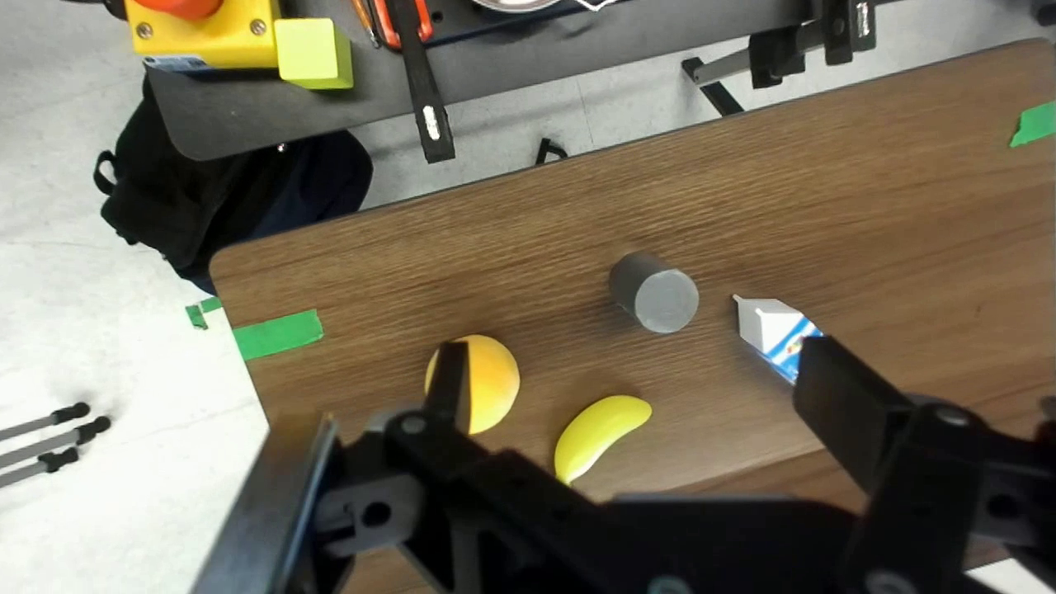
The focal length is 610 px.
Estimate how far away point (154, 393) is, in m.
1.180
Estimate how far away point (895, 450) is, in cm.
9.9
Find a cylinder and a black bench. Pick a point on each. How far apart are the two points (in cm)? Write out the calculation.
Cylinder: pixel (657, 293), depth ≈ 39.7 cm
Black bench: pixel (537, 58), depth ≈ 39.7 cm
Gap in the image plane ≈ 17.3 cm
Depth gap = 39.7 - 39.7 = 0.0 cm
Straight-line distance = √(gap in the image plane² + depth gap²) = √(17.3² + 0.0²) = 17.3 cm
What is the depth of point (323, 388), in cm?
44.9
